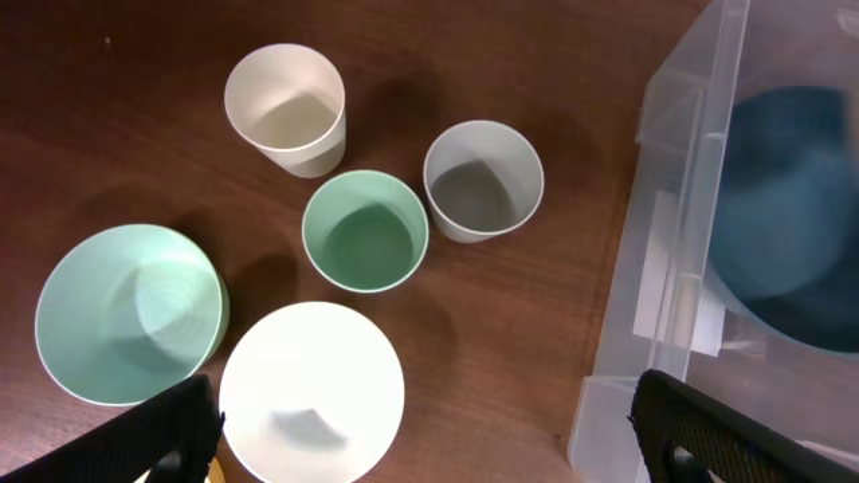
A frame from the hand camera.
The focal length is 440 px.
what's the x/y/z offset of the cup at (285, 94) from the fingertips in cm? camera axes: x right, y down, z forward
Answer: (-11.0, -14.7, 23.5)
